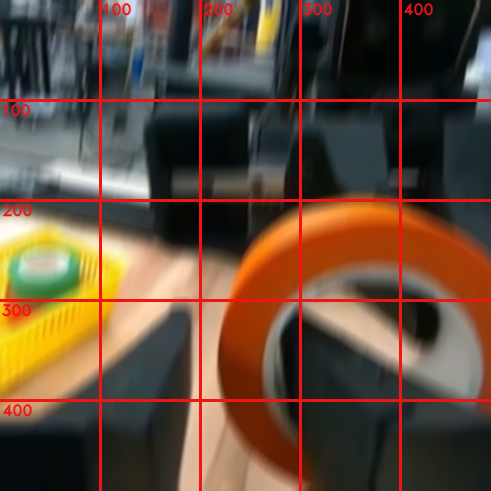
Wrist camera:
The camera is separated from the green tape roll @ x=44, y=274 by 37.9 centimeters.
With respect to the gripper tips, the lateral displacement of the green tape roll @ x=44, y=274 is 14.1 centimeters left.
